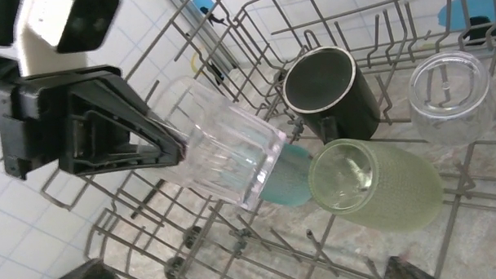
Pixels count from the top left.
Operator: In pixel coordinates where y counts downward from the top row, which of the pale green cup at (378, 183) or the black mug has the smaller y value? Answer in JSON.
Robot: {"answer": "the black mug"}
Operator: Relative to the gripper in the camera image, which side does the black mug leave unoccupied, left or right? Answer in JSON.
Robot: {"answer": "left"}
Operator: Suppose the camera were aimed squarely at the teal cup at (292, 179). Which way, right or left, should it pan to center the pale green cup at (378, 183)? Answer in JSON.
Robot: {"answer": "right"}
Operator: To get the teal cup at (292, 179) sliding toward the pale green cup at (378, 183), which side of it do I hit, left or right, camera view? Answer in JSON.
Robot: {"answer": "left"}
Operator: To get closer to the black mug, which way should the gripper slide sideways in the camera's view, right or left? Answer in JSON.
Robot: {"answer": "right"}
